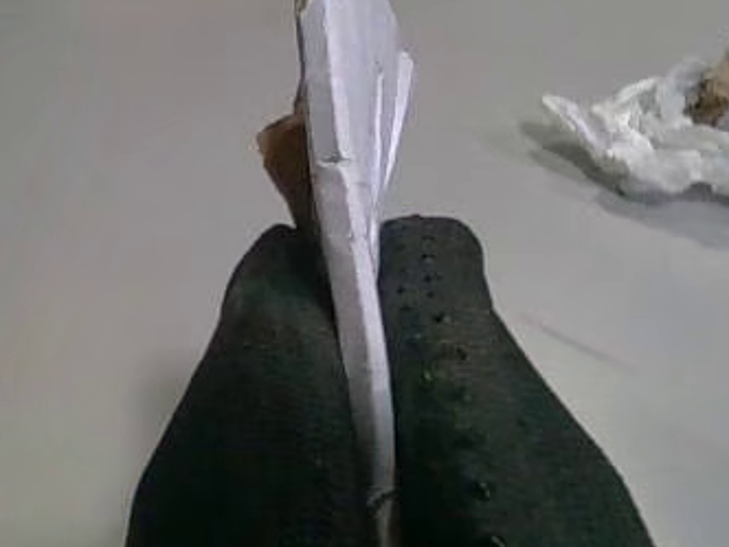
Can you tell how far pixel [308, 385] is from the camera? About 0.07 m.
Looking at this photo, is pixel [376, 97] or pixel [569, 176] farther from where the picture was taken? Pixel [569, 176], it's more distant.
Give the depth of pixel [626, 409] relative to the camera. Roughly 0.25 m.
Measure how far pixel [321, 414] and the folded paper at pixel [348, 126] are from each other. I get 0.03 m.
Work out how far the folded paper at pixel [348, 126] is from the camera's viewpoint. Around 0.08 m.
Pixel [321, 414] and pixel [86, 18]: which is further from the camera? Farther: pixel [86, 18]
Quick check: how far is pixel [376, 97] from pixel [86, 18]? About 0.38 m, straight-line.
